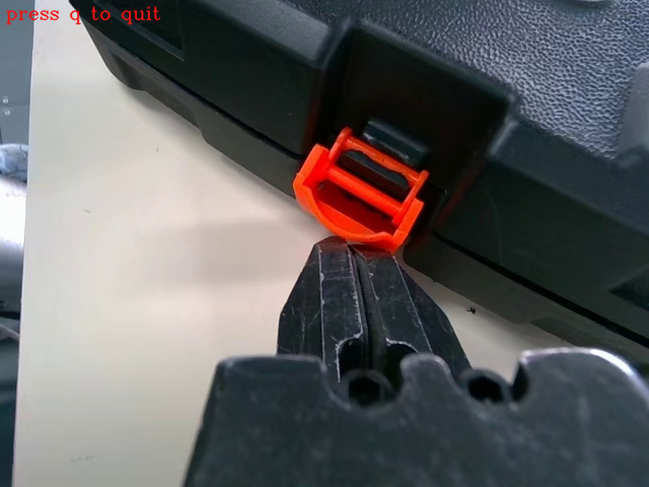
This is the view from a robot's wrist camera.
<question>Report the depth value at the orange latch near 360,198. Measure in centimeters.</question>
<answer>9.5 cm</answer>
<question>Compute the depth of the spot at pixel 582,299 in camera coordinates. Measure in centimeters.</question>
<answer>8.6 cm</answer>
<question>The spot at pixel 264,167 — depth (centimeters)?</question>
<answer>12.2 cm</answer>
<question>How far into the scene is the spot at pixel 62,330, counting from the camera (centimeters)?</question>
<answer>11.2 cm</answer>
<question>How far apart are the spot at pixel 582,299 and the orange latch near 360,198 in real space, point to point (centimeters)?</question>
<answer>5.3 cm</answer>
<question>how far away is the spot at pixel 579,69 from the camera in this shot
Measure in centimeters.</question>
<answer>7.9 cm</answer>
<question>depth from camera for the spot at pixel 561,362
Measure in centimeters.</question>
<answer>5.3 cm</answer>
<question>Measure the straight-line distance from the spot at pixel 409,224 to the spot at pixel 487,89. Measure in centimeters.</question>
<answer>3.2 cm</answer>
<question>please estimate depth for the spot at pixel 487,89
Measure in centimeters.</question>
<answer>7.4 cm</answer>
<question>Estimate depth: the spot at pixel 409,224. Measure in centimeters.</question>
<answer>9.2 cm</answer>
